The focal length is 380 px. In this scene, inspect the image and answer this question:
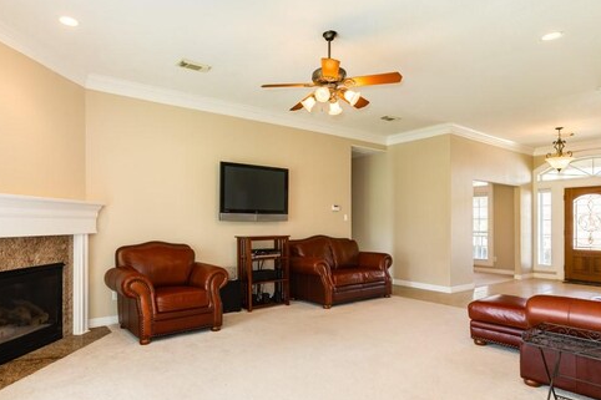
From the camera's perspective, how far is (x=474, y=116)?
623 cm

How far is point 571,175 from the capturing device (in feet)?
27.6

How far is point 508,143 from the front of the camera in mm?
8046

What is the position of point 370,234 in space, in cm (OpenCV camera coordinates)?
(144, 74, 793)

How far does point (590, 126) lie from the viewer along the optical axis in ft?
22.7

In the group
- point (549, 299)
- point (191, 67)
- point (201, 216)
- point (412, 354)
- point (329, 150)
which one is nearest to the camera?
point (549, 299)

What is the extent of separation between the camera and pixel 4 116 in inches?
123

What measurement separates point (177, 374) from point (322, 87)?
2662mm

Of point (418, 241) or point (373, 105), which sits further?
point (418, 241)

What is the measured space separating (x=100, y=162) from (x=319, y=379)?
3361mm

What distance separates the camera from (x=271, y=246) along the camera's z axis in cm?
589

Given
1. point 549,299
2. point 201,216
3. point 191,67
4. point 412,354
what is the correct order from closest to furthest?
point 549,299 < point 412,354 < point 191,67 < point 201,216

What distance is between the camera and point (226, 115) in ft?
17.6

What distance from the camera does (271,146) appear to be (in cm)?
587

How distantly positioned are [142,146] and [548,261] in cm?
872

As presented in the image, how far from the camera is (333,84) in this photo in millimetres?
3341

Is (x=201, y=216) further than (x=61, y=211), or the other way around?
(x=201, y=216)

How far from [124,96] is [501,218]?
337 inches

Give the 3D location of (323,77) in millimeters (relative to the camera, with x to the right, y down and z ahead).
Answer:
(182, -1020, 3255)

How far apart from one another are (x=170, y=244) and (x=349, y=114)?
338 cm

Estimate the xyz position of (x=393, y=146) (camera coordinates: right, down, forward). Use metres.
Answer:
(1.80, -1.04, 7.65)

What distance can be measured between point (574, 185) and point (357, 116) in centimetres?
537

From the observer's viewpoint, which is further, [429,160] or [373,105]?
[429,160]
